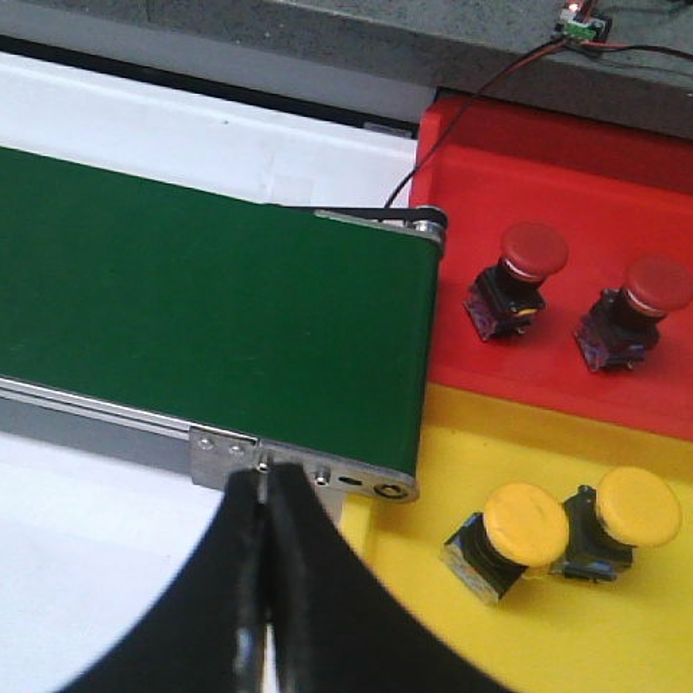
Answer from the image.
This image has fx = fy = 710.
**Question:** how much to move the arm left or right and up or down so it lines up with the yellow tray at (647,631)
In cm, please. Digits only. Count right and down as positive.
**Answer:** 19.6, 20.5

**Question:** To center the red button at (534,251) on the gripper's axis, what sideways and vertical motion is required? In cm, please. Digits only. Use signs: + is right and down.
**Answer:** 15.2, 3.0

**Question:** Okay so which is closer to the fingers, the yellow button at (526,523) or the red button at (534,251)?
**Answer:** yellow button

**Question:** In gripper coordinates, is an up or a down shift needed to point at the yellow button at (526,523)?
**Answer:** down

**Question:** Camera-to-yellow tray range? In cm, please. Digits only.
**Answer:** 37.0

